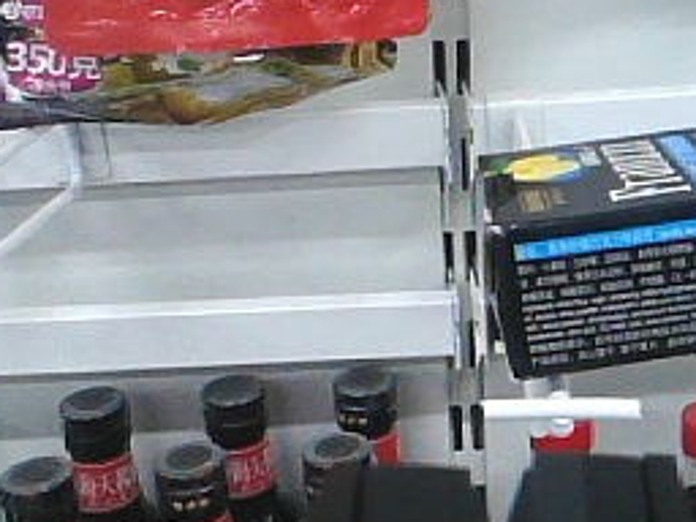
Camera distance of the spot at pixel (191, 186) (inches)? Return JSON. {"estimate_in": 25.5}
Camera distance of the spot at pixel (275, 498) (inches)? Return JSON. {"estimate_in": 26.3}
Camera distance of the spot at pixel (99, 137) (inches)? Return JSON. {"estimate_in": 24.1}
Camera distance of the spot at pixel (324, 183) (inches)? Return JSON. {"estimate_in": 25.4}
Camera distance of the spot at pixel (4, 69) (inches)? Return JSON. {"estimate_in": 20.9}
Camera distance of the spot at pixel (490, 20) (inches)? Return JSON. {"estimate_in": 24.2}
